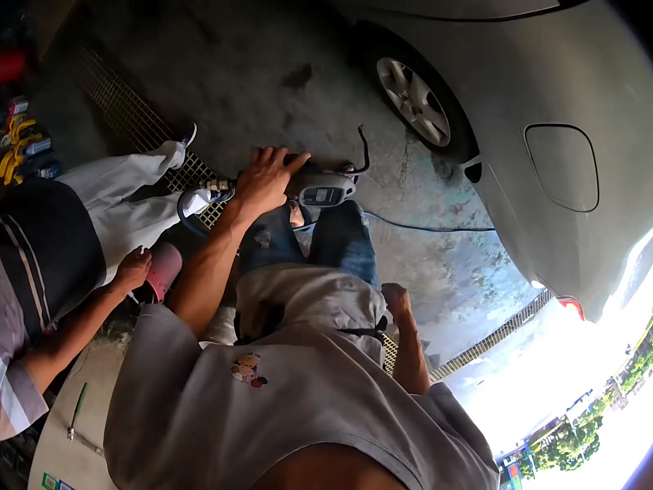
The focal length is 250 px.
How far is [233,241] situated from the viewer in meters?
0.387

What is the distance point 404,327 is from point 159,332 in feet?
1.684

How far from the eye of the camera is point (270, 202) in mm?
424

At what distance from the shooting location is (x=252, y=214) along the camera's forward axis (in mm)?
396

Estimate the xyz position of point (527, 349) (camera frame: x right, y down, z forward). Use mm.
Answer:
(2394, 1197, 2040)

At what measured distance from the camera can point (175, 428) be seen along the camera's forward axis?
0.480ft

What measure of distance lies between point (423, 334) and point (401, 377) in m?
1.654

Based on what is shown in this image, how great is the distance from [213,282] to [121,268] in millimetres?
344

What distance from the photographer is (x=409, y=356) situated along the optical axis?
48.3 centimetres

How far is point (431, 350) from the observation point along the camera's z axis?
2012mm

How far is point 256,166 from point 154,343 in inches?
13.00

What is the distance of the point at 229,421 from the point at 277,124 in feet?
3.887

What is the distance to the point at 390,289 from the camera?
2.139 feet

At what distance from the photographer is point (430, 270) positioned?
1495 millimetres

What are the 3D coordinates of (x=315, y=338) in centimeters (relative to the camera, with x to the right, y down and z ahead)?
(-1.8, 15.2, 38.8)

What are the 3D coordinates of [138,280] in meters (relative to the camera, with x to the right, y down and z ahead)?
(-0.462, 0.084, 0.486)

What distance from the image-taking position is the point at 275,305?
454 millimetres

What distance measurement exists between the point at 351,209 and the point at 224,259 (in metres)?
0.473
